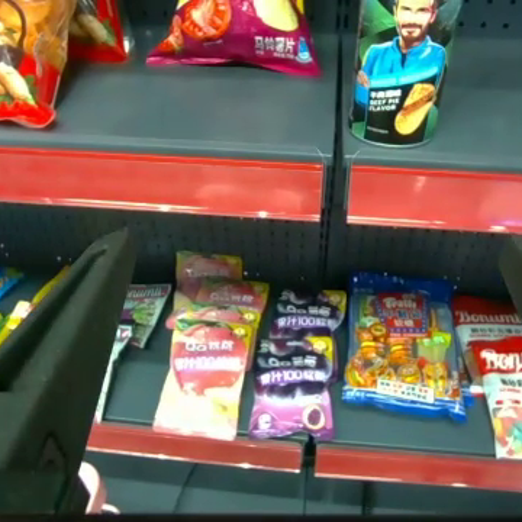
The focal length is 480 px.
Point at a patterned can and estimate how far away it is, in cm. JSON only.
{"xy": [406, 26], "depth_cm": 29.5}
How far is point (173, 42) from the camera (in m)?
0.453
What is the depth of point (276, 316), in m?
0.727
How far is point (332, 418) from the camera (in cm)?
61.7
